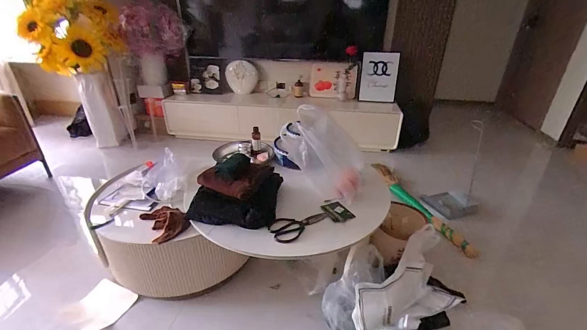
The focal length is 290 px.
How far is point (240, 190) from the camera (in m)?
0.864
